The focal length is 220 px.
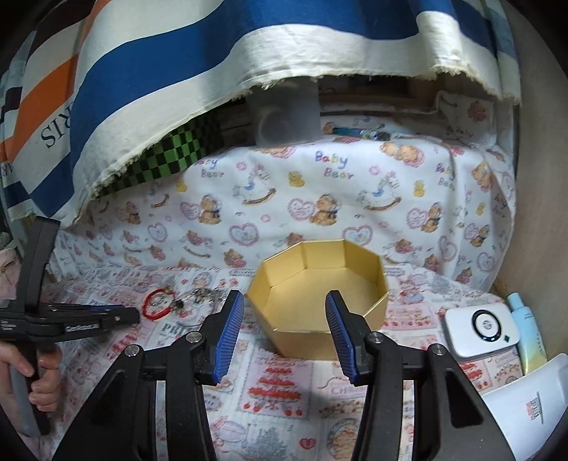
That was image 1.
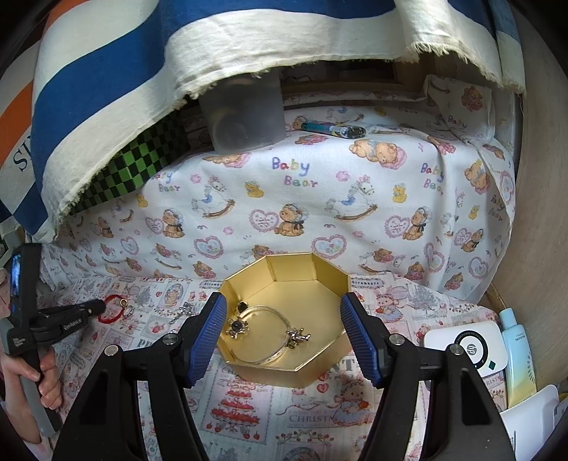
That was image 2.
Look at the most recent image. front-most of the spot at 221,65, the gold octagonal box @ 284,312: The spot at 221,65
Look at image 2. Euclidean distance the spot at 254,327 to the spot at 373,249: 143 millimetres
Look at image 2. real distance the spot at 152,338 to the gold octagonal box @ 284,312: 154 millimetres
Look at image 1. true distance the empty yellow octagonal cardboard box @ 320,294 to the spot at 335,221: 80 millimetres
